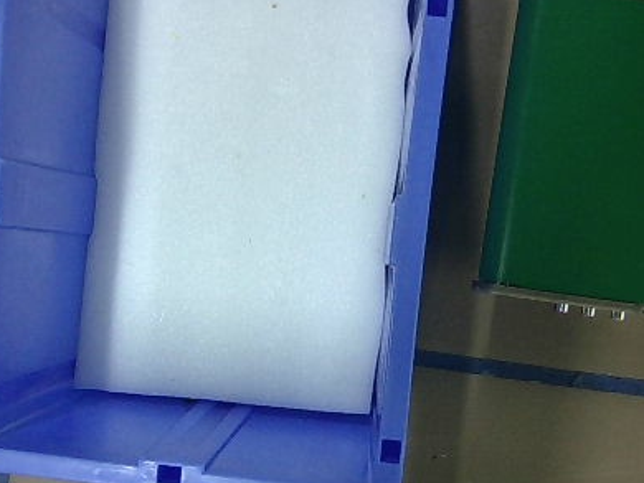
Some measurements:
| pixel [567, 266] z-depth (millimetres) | 378 |
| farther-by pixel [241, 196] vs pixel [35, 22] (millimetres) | 69 |
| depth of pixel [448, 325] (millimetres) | 453 |
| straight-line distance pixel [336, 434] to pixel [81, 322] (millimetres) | 158 |
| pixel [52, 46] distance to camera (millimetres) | 380 |
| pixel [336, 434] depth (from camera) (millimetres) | 406 |
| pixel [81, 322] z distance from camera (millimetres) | 434 |
